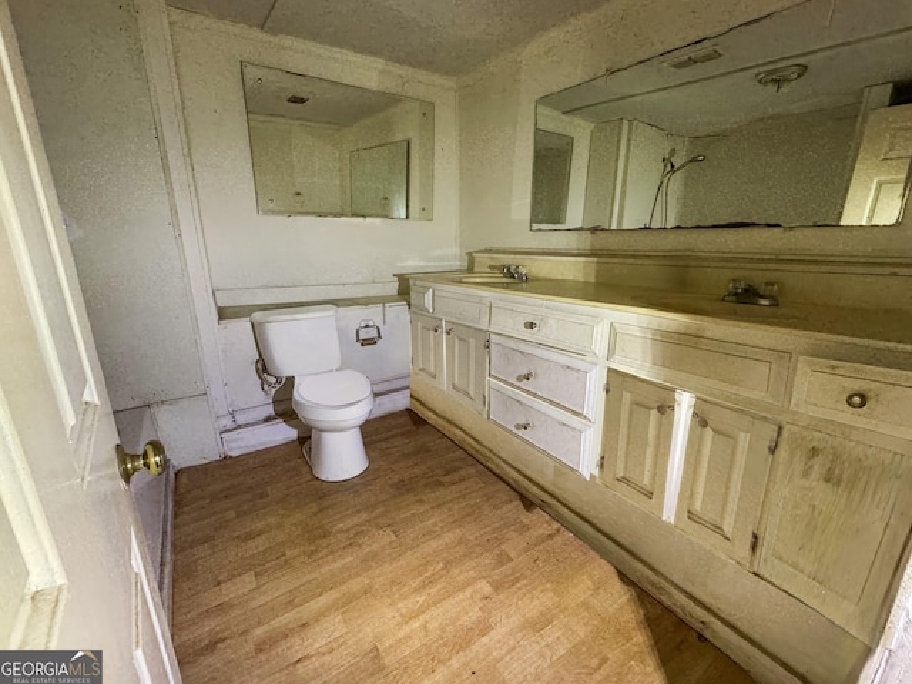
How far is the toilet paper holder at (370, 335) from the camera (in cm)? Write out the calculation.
Opposite edges: (355, 333), (382, 333)
True size ≈ 15.2 cm
Apparent size = 382 − 355 = 27 px
Focal length ≈ 410 px
Distance from the camera = focal length × true size ÷ apparent size = 410 × 15.2 ÷ 27 = 230.8 cm
